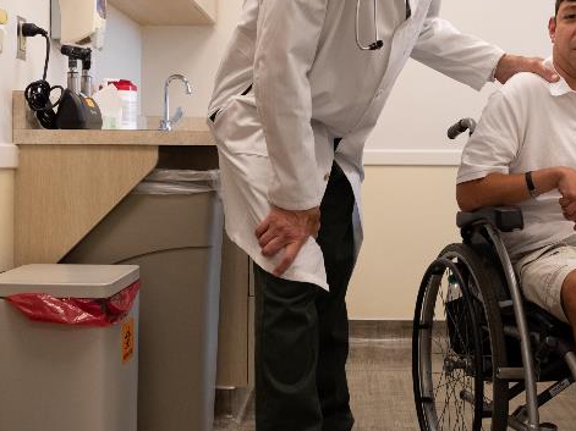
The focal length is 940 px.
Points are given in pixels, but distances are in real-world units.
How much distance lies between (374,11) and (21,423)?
108cm

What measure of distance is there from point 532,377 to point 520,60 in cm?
75

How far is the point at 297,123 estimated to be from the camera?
61.6 inches

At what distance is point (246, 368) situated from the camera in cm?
254

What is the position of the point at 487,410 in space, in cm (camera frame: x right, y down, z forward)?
(37, 36, 174)

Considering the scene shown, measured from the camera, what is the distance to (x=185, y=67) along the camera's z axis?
390cm

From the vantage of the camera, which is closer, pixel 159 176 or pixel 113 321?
pixel 113 321

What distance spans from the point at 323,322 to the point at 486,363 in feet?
1.15

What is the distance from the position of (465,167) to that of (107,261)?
92 centimetres

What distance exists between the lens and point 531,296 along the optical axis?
1.69 meters

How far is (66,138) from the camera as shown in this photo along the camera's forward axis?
2263 millimetres

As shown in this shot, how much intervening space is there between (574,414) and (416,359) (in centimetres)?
77

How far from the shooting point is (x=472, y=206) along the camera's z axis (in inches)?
73.5

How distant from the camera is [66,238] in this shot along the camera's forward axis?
2.28 m

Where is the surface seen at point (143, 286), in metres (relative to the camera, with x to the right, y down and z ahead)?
(-0.35, 0.17, 2.27)

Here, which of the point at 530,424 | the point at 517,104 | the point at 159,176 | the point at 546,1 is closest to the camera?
the point at 530,424

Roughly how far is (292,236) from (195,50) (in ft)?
7.80

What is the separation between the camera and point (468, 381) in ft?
6.61

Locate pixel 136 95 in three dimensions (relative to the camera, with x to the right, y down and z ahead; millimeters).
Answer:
(-470, -373, 2925)

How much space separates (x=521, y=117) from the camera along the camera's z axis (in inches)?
74.6

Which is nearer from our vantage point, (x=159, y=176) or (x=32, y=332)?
(x=32, y=332)

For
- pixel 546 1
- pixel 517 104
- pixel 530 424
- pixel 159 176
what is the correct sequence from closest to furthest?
pixel 530 424
pixel 517 104
pixel 159 176
pixel 546 1

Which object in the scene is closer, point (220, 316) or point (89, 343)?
point (89, 343)
